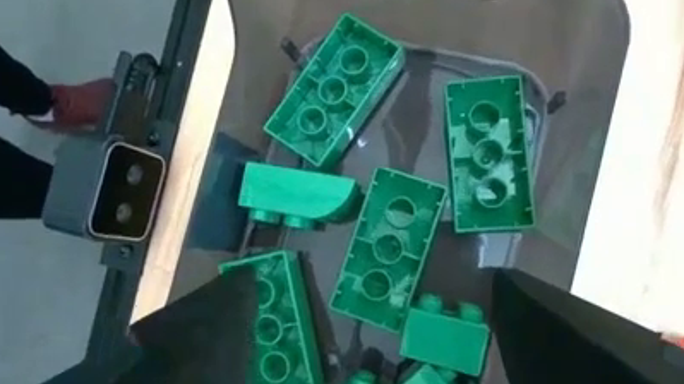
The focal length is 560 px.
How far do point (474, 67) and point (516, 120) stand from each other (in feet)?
0.122

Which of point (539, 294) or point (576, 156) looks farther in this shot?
point (576, 156)

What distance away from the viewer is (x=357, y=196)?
0.247m

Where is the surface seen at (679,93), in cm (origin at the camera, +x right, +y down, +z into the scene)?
(14.7, -4.3, 24.1)

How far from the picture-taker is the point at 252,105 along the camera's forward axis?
240 mm

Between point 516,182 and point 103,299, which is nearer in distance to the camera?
point 516,182

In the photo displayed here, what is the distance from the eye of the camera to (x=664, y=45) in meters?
0.245

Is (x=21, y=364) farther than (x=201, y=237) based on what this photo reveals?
Yes

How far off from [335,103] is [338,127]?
1.3cm

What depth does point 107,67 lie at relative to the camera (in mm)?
1153

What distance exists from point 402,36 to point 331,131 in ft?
0.183

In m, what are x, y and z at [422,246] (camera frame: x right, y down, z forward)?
(0.034, 0.023, 0.233)

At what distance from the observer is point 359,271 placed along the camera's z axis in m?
0.237

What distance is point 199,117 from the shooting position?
28.1cm

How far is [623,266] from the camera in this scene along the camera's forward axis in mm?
238

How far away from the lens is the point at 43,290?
1090mm

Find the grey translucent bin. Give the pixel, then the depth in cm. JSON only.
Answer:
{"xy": [600, 36], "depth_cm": 18.7}

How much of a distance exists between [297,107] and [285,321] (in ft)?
0.316
